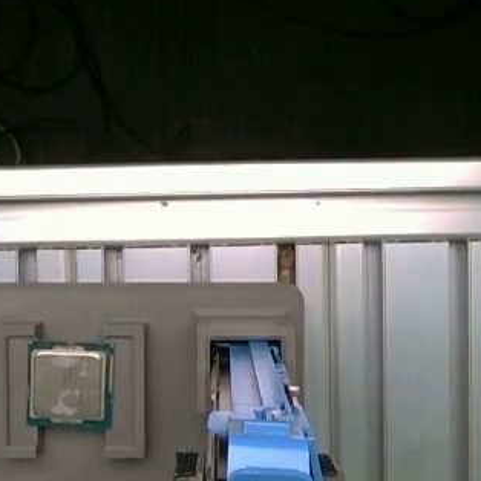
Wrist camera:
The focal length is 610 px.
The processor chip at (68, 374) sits 263mm from the camera.
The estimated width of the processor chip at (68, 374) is 35mm.
